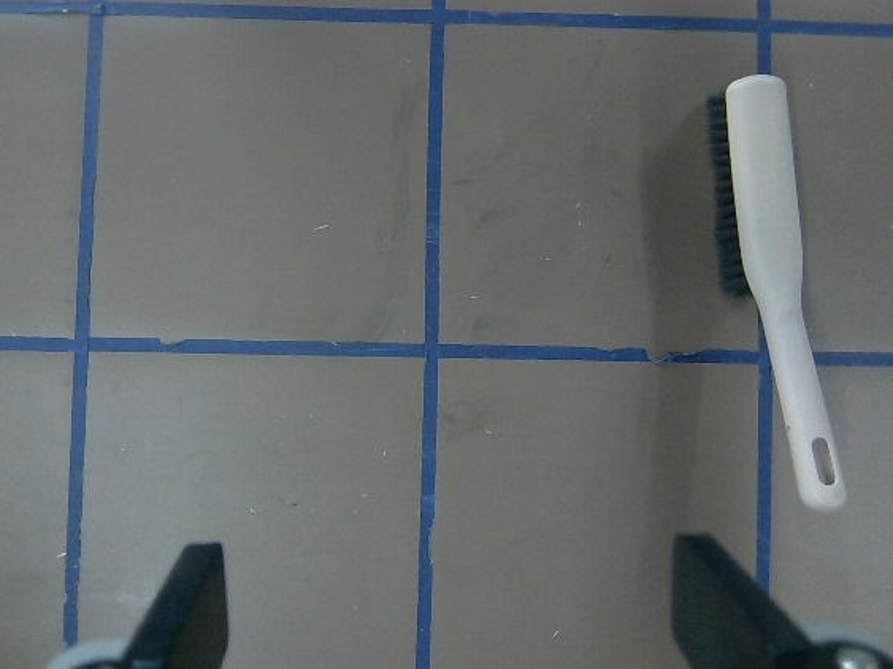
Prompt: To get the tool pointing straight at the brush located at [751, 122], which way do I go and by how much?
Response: right 21.7 centimeters / up 13.2 centimeters

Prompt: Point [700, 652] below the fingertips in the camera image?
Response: yes

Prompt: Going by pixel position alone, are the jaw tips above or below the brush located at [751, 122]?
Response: below

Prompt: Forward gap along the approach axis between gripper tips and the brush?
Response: 32.7 centimeters

